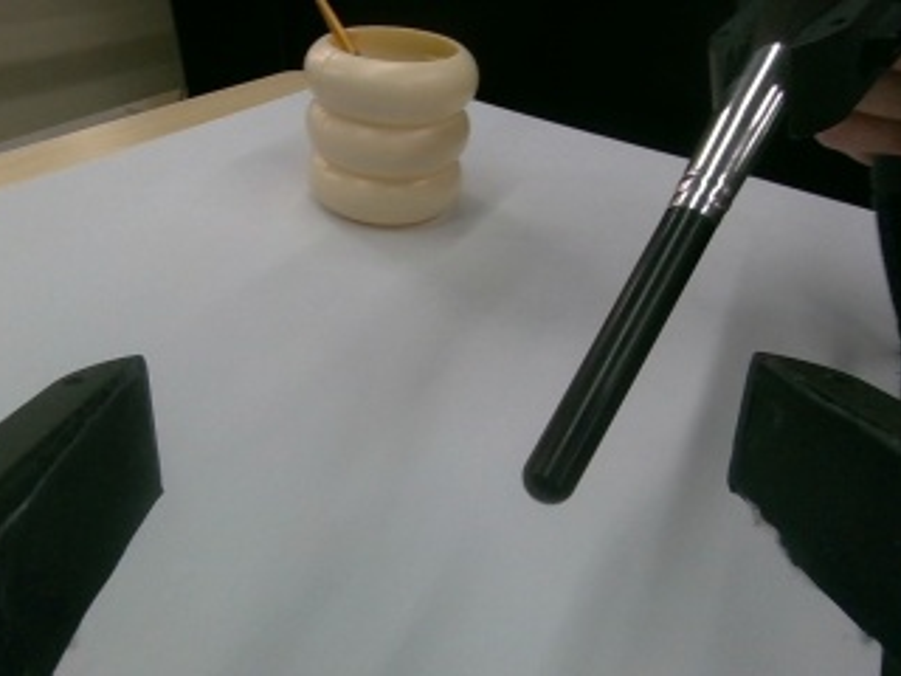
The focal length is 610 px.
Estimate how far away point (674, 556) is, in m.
0.22
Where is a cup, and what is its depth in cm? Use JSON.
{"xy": [395, 91], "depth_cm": 33.0}
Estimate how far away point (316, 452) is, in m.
0.24
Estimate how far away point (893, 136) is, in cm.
22.1
